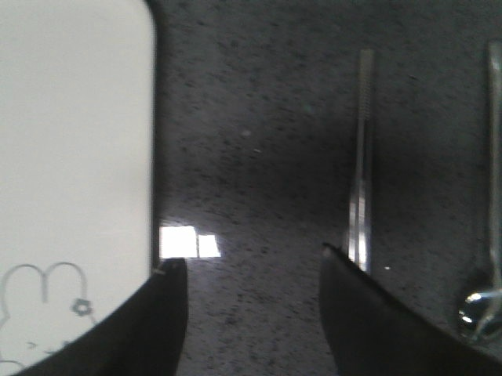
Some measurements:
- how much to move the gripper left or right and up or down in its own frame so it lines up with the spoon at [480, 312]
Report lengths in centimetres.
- Move the gripper 13.6 centimetres right and 8.7 centimetres down.
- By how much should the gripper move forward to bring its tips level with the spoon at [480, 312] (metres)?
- Close to 0.094 metres.
